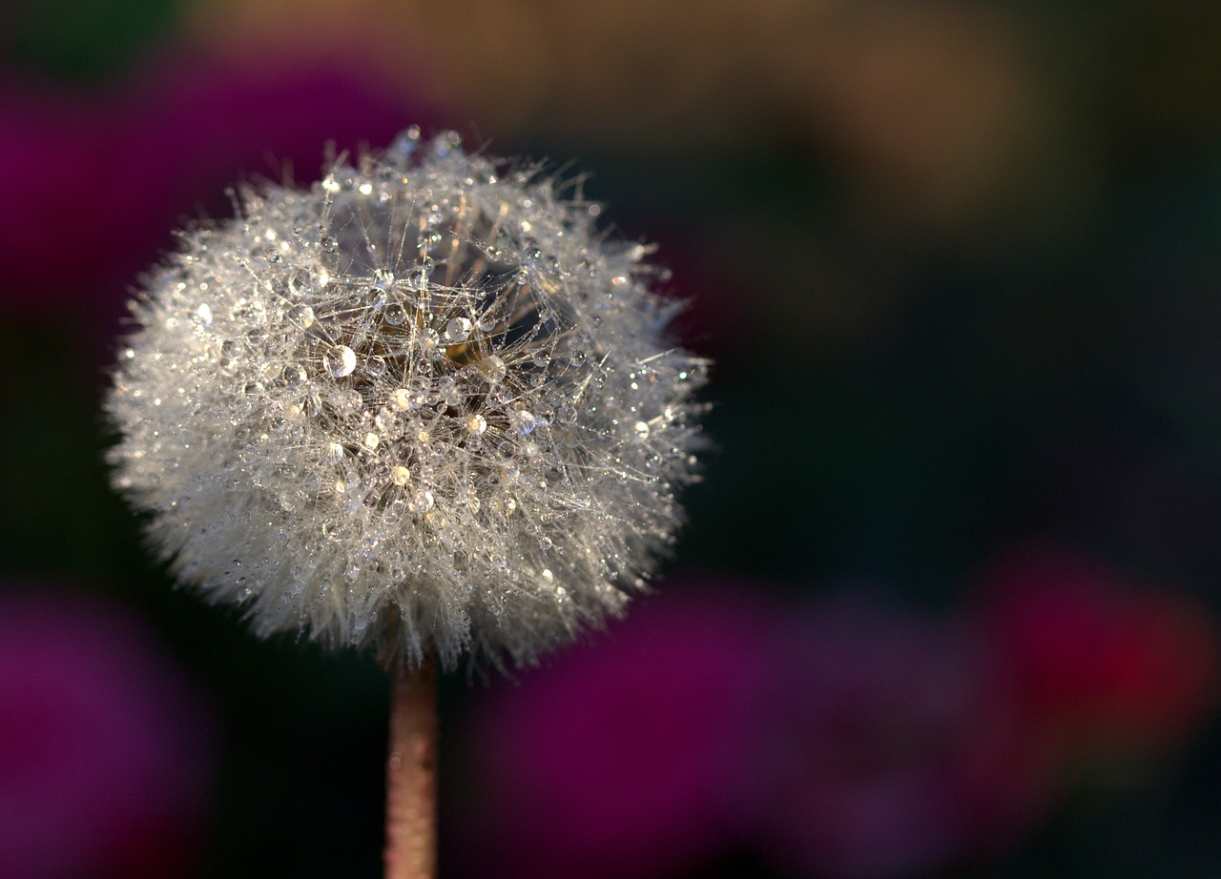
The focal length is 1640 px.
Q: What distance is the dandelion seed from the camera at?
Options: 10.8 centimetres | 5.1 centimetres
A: 10.8 centimetres
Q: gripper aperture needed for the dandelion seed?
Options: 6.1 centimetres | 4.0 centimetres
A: 4.0 centimetres
